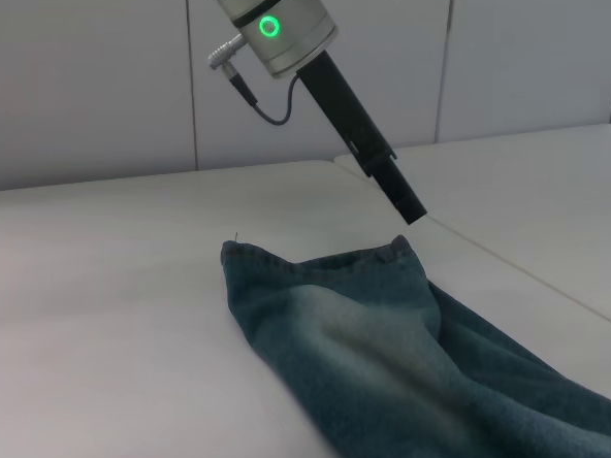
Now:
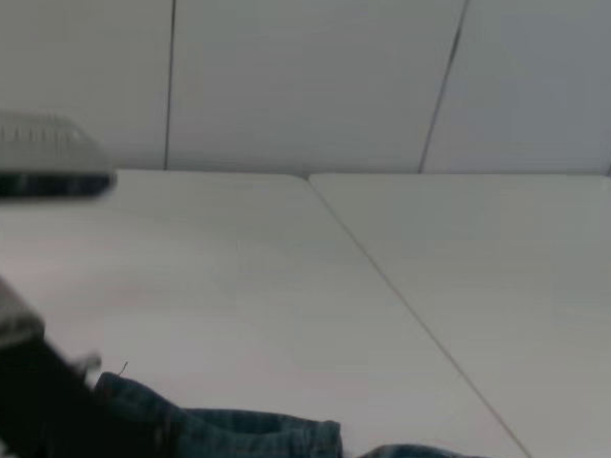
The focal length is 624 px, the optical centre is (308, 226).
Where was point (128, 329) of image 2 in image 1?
[212, 284]
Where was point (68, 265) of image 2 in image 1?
[137, 247]
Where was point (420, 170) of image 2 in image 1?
[435, 141]
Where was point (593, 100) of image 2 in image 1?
[584, 51]
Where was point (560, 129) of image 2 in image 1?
[558, 83]
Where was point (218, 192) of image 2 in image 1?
[253, 179]
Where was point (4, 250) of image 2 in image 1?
[72, 243]
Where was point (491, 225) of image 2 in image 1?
[518, 171]
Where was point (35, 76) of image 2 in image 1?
[67, 93]
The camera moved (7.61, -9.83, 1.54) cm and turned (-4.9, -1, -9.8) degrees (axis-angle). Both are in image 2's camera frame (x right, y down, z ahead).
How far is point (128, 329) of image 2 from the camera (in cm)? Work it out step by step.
Same point in image 1: (212, 284)
Lens distortion: small
Without the rotation = (212, 284) rotated by (4.9, 1, 9.8) degrees = (219, 215)
Parallax in y = 215 - 329 = -114 px
Pixels from centre = 215 - 226 = -11 px
Depth = (focal length * move down - pixels from centre * move ahead) / parallax = (624 * (-9.83) - (-11) * 1.54) / (-114) = (-6133.92 - (-16.94)) / (-114) = -6116.98 / (-114) = 53.7 cm
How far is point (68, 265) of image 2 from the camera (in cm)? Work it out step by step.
Same point in image 1: (137, 247)
Lens distortion: small
Without the rotation = (137, 247) rotated by (4.9, 1, 9.8) degrees = (152, 165)
Parallax in y = 165 - 265 = -100 px
Pixels from centre = 165 - 226 = -61 px
Depth = (focal length * move down - pixels from centre * move ahead) / parallax = (624 * (-9.83) - (-61) * 1.54) / (-100) = (-6133.92 - (-93.94)) / (-100) = -6039.98 / (-100) = 60.4 cm
